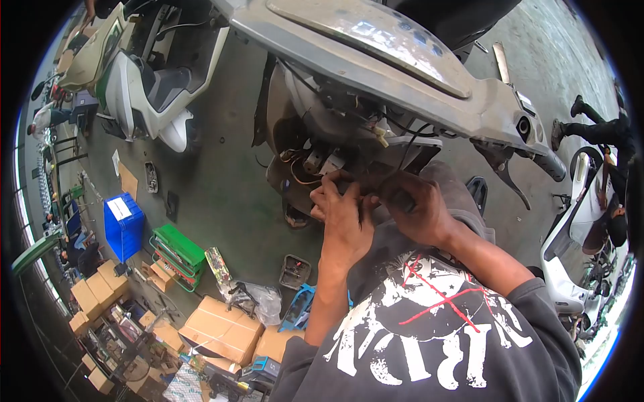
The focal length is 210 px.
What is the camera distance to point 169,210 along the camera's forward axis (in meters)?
1.46

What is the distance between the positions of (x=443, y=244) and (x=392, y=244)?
0.15 m

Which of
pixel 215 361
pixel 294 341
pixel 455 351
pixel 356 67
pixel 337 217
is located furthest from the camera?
pixel 215 361

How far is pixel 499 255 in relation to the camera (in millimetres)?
223

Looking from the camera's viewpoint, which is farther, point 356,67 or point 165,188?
point 165,188

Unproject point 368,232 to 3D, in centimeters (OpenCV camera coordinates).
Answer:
(6.1, 3.6, 28.8)

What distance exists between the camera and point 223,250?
4.705 feet

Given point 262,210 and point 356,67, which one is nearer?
point 356,67

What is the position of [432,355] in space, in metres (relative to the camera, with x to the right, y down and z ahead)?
(0.111, 0.153, 0.152)

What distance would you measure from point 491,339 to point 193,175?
5.670ft

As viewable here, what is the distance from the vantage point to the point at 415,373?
13.8cm

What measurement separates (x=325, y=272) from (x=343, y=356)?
132 millimetres

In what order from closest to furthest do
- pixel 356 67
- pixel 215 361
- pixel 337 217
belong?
1. pixel 356 67
2. pixel 337 217
3. pixel 215 361

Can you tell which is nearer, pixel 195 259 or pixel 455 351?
pixel 455 351

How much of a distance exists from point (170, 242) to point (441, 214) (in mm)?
1803

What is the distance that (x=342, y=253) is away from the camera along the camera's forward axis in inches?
11.34

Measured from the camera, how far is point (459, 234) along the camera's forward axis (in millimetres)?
250

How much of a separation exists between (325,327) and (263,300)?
4.077 ft

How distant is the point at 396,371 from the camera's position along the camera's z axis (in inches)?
5.90

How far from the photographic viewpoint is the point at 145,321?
67.66 inches

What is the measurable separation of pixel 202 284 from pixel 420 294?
194.0cm

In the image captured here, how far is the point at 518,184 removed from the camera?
42.96 inches

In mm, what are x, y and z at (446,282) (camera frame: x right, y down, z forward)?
(157, 97, 224)
